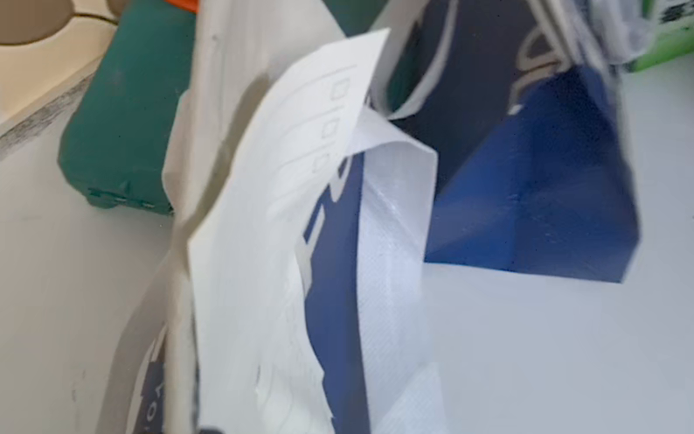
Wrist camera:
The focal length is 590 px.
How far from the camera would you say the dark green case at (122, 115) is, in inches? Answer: 16.2 in
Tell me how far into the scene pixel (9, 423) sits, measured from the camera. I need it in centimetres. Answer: 37.8 cm
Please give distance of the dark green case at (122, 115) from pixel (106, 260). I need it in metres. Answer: 0.105 m
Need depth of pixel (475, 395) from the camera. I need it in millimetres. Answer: 377 mm
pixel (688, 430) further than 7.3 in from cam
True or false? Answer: true
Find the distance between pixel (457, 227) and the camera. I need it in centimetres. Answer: 36.4 cm
